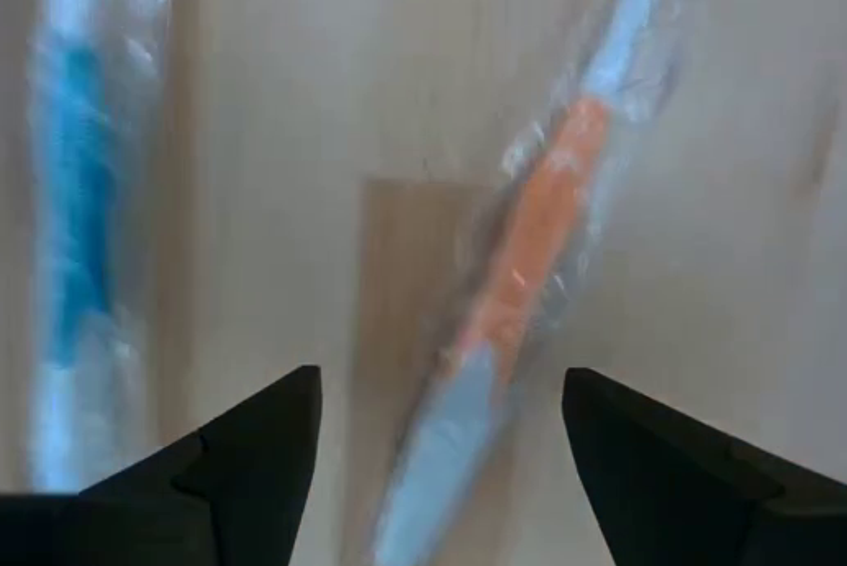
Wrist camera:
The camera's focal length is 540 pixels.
**Question:** Alignment to the toothbrush @ (464,417), two components please: lateral and vertical. Answer in centimeters. A rough figure will do.
**Answer:** right: 1 cm and down: 1 cm

